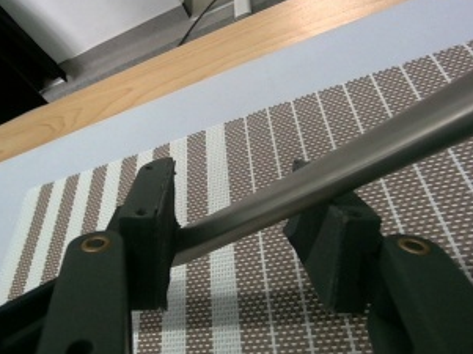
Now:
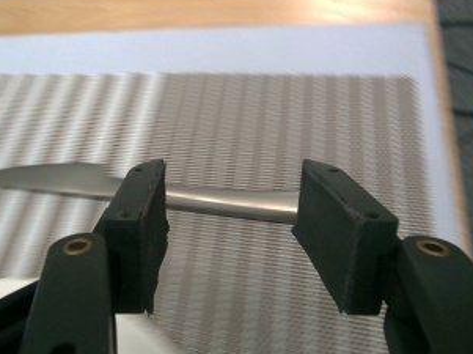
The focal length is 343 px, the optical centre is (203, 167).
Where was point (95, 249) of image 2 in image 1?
on the gripper
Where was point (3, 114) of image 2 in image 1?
[50, 227]
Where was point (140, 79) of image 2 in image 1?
[192, 139]
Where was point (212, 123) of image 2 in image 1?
[304, 158]
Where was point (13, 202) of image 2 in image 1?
hidden
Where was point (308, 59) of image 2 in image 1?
[392, 44]
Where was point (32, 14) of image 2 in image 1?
[59, 119]
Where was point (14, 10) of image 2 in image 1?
[42, 121]
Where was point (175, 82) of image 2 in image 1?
[235, 128]
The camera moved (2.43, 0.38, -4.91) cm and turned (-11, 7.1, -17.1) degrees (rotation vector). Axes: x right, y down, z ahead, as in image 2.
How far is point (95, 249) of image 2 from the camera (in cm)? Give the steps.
In image 1: it moves with the camera, so can't triangulate
Estimated depth ~ 6.5 cm
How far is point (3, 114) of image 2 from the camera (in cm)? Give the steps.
In image 1: (50, 227)
Lens distortion: small
Corrected for the turn = (50, 227) rotated by (11, -7.1, 17.1) degrees = (-5, 106)
Shift in x = -5 - 3 = -8 px, too small to triangulate
Estimated depth ~ 24.4 cm
